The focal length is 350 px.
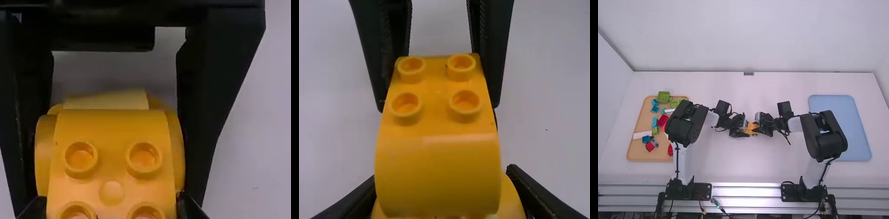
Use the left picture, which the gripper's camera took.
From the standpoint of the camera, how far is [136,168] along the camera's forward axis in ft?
0.290

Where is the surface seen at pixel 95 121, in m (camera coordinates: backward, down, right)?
(-0.099, 0.003, -0.014)

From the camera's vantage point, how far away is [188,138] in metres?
0.126

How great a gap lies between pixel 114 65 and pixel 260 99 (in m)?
0.078

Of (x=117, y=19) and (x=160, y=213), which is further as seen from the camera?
(x=117, y=19)

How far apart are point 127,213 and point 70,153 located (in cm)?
2.1

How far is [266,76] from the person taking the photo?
0.193 meters

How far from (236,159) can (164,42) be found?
0.077 m

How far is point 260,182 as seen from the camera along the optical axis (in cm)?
16.1

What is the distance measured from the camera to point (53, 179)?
0.290 ft

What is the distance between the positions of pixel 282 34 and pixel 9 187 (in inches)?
6.74

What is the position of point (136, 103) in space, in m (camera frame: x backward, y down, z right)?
(-0.121, -0.002, -0.003)

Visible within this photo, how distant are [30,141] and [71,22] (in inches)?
1.84

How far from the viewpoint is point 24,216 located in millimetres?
78

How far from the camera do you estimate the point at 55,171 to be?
0.089 m

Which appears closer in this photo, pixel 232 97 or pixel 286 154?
pixel 232 97

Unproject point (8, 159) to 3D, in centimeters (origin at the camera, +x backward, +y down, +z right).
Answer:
(-12.4, 1.8, -5.0)

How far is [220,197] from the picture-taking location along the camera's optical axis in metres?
0.156

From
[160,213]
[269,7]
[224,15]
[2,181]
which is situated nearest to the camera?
[160,213]

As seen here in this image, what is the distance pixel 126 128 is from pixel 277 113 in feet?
0.359

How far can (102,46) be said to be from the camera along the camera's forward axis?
0.474ft

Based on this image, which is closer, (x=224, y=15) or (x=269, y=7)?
(x=224, y=15)

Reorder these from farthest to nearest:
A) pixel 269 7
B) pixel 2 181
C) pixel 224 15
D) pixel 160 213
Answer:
1. pixel 269 7
2. pixel 2 181
3. pixel 224 15
4. pixel 160 213
